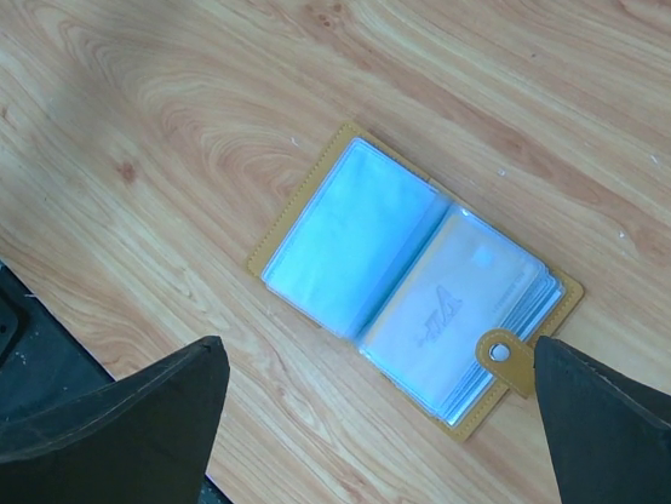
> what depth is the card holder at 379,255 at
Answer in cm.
27.9 cm.
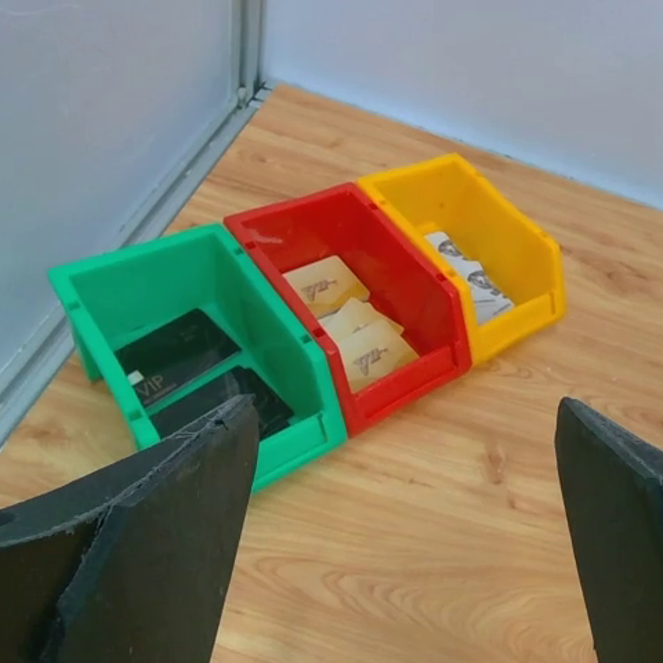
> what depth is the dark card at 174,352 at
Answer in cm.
44.2 cm.
